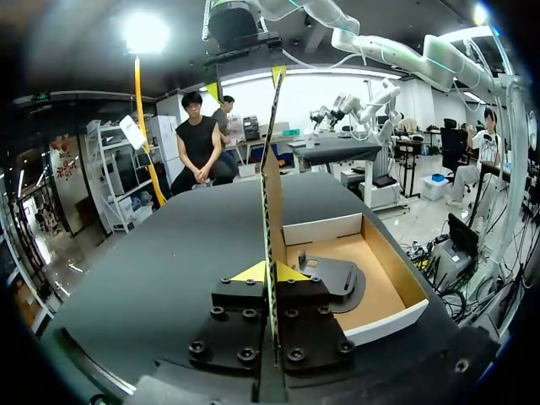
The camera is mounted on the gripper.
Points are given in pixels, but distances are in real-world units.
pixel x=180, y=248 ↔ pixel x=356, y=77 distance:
5.64 m
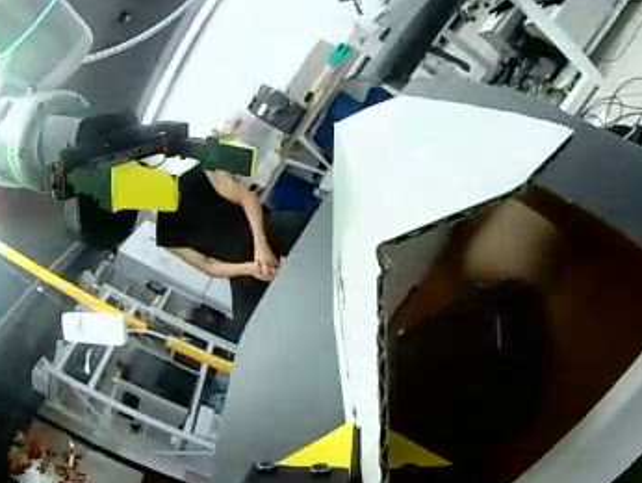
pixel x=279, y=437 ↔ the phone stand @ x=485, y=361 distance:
0.28 m
